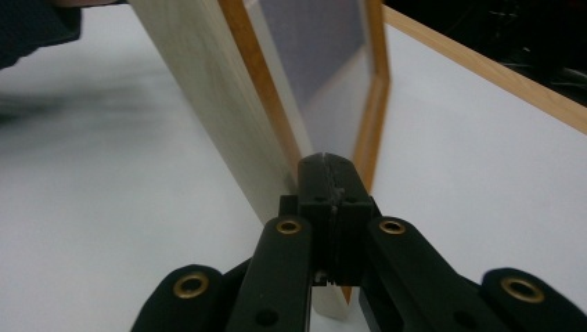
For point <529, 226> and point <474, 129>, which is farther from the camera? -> Point <474, 129>
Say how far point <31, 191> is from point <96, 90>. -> Approximately 4.9 inches
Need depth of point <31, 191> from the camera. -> Approximately 8.4 inches
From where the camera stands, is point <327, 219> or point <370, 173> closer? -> Point <327, 219>
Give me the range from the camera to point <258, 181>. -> Approximately 4.2 inches
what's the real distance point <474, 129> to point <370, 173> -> Approximately 5.3 inches
